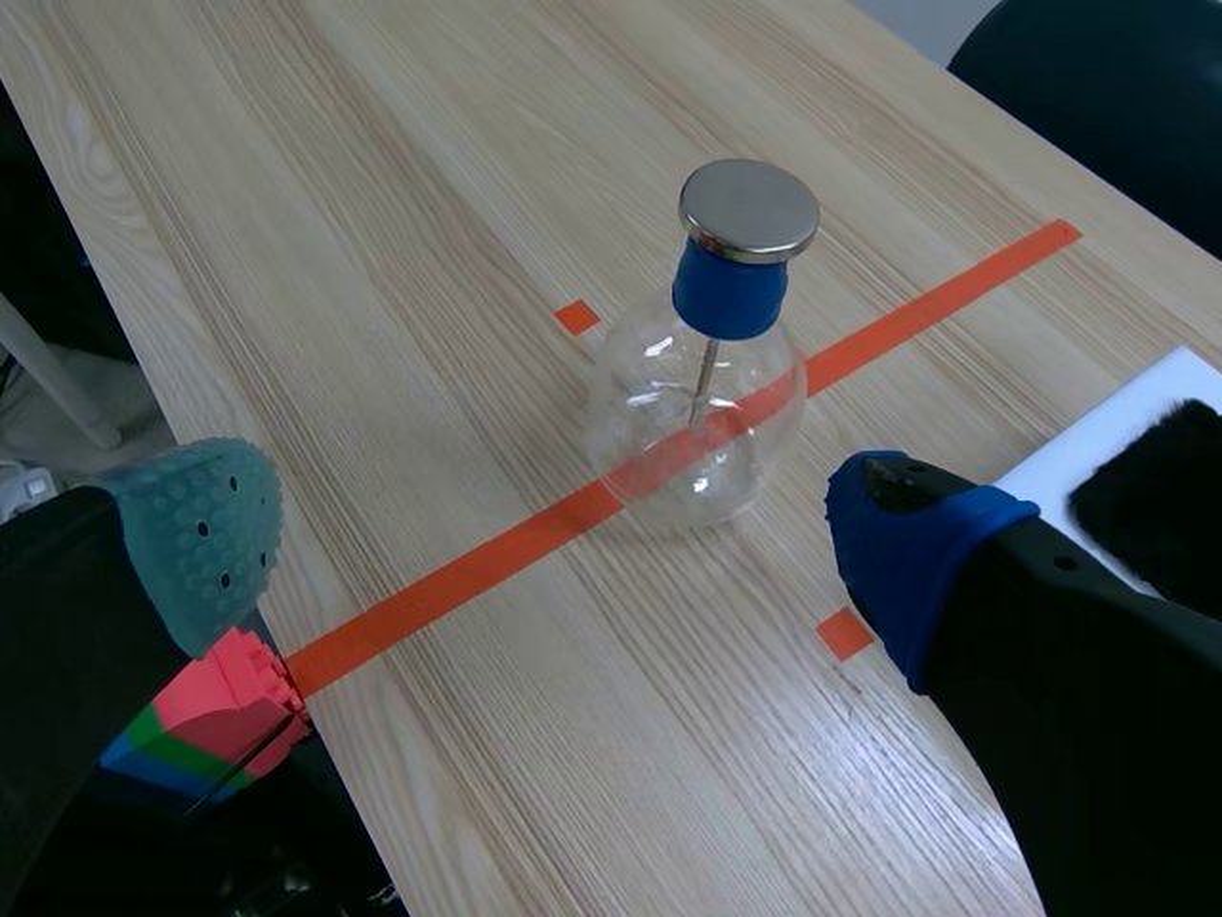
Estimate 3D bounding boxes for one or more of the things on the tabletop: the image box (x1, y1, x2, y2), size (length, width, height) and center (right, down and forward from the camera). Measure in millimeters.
clear glass bottle: [584, 159, 819, 525], [78, 66, 155], [35, -30, 300] mm

